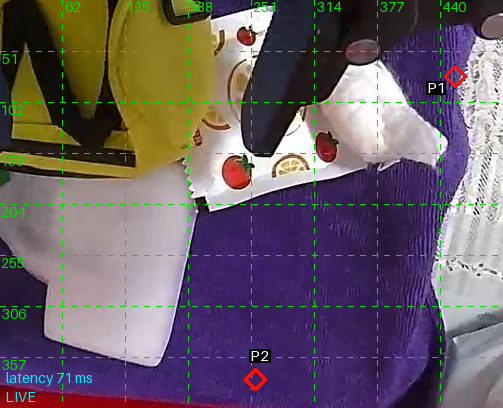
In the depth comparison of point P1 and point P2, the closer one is point P1.
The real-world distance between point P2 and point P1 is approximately 5.3in.
